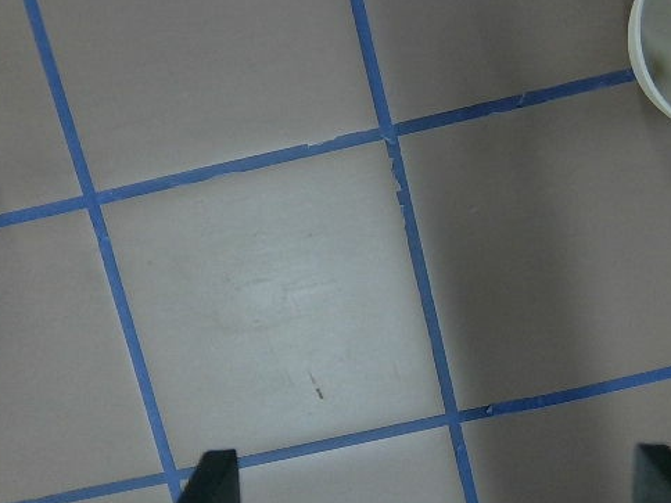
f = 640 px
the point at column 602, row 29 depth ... 472 millimetres
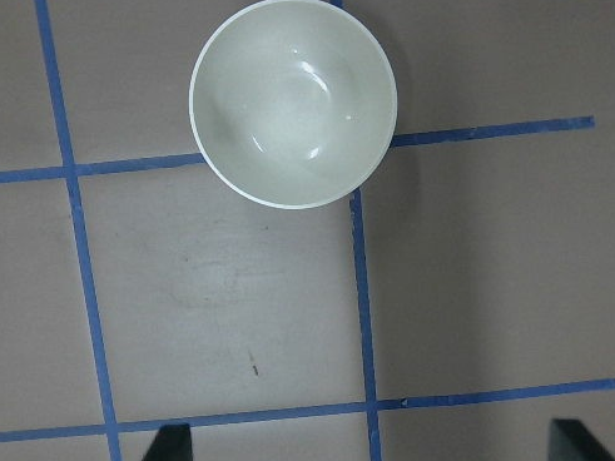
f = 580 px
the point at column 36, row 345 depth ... 525 millimetres
